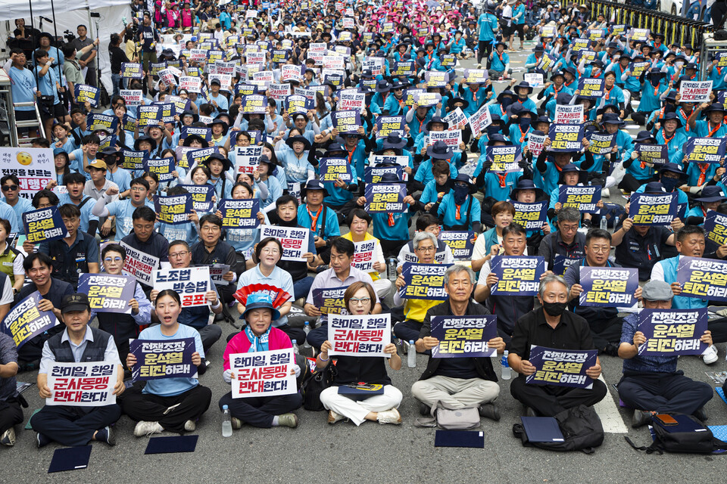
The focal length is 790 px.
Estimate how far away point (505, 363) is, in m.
8.516
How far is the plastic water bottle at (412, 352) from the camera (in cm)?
884.4
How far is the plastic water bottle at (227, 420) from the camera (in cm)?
741.8
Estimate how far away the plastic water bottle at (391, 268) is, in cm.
1171.1
